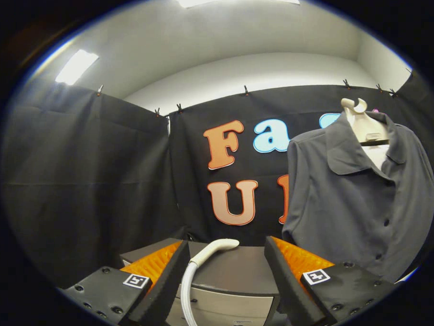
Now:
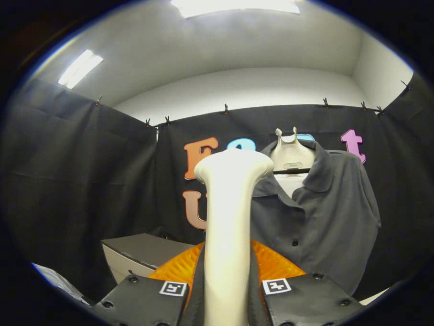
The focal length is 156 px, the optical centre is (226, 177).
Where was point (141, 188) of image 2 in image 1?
[158, 185]
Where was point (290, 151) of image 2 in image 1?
[363, 122]
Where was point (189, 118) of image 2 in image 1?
[204, 104]
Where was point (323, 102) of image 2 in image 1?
[344, 83]
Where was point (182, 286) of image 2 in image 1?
on the gripper
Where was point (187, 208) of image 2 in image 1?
[214, 202]
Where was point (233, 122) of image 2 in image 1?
[256, 104]
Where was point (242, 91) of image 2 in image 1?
[252, 76]
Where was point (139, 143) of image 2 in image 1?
[151, 135]
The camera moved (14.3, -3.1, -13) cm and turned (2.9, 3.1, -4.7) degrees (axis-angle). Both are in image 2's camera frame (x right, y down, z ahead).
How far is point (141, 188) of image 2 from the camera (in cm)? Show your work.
In image 1: (158, 185)
Lens distortion: too large to triangulate
Depth ≈ 104.2 cm
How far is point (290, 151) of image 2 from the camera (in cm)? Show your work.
In image 1: (363, 122)
Lens distortion: too large to triangulate
Depth ≈ 38.0 cm
